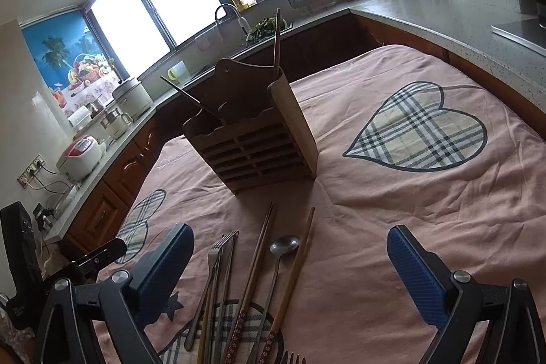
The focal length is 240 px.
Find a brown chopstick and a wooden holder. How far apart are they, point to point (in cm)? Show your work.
Brown chopstick: at (302, 251), depth ~ 24.2 cm
Wooden holder: at (259, 139), depth ~ 30.2 cm
Offset across the image ~ 13.2 cm
Depth offset = 30.2 - 24.2 = 6.0 cm
Total distance = sqrt(offset across the image**2 + depth offset**2) = sqrt(13.2**2 + 6.0**2) = 14.5 cm
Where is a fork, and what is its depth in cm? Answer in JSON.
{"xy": [213, 255], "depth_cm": 29.3}
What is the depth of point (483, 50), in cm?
27.7
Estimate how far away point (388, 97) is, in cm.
39.0
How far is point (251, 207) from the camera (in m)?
0.34
